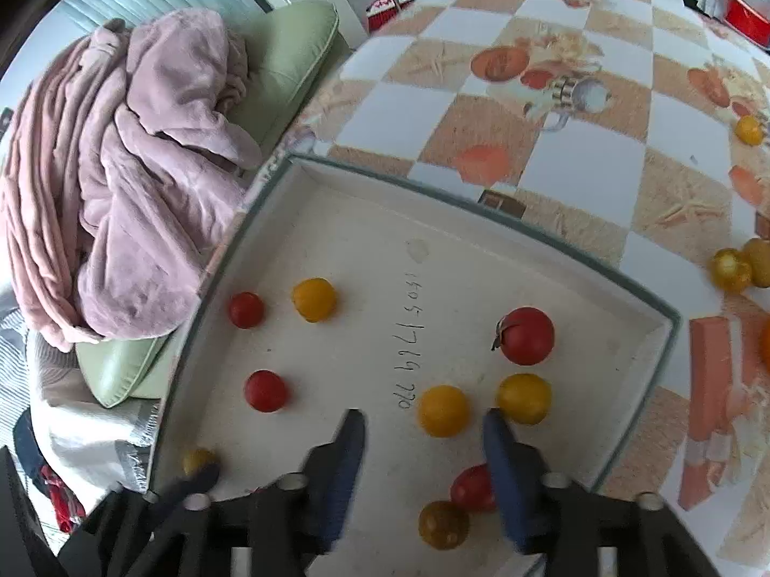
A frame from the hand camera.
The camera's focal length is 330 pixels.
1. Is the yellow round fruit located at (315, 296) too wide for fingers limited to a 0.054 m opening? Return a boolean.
False
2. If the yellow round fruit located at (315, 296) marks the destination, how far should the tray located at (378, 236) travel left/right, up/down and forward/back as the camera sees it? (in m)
0.028 m left, 0.033 m down, 0.013 m back
